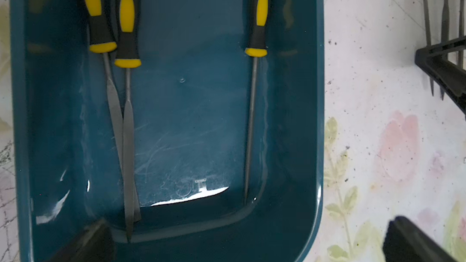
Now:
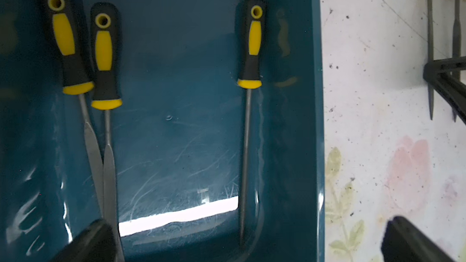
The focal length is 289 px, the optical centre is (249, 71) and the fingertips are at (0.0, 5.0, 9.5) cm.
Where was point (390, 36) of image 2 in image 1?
[384, 17]
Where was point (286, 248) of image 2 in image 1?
[285, 206]
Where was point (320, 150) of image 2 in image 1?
[320, 118]
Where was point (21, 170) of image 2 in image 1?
[53, 121]
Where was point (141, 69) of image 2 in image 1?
[158, 34]
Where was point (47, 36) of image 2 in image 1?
out of view
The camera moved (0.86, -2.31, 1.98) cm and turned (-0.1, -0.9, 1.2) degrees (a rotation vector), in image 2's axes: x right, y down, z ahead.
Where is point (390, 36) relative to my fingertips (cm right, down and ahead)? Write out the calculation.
Same point in image 1: (384, 17)
Lens distortion: small, but non-square pixels can throw off triangulation
Depth by eye ≈ 26.3 cm
Right of the camera ≈ 12.9 cm
Down from the camera ≈ -3.0 cm
Offset = (right, down, depth) - fingertips = (12.9, -3.0, 26.3) - (0.0, 5.0, 9.5) = (12.9, -8.0, 16.8) cm
Between the fingers? no
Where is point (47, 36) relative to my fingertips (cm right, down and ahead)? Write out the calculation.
Same point in image 1: out of view, so can't triangulate
Depth by eye ≈ 17.2 cm
Right of the camera = (x - centre x) * depth / focal length = (47 - 249) * 17.2 / 289 = -12.0 cm
Down from the camera = (y - centre y) * depth / focal length = (36 - 71) * 17.2 / 289 = -2.1 cm
Offset = (right, down, depth) - fingertips = (-12.0, -2.1, 17.2) - (0.0, 5.0, 9.5) = (-12.0, -7.1, 7.7) cm
Between the fingers? no
